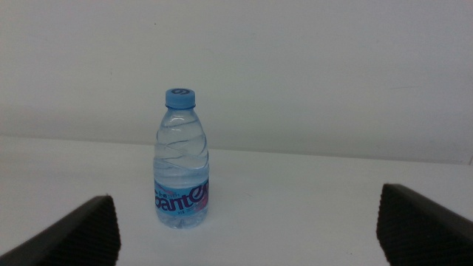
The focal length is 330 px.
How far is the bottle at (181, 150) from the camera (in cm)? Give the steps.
True size ≈ 16.5 cm
Edge pixels: (181, 89), (181, 227)
Size in the image = 227 - 89 = 138 px
Depth = focal length × true size / size in the image = 330 × 16.5 / 138 = 39.5 cm
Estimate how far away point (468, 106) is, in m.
0.614
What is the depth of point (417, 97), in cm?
61.0
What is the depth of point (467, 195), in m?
0.523
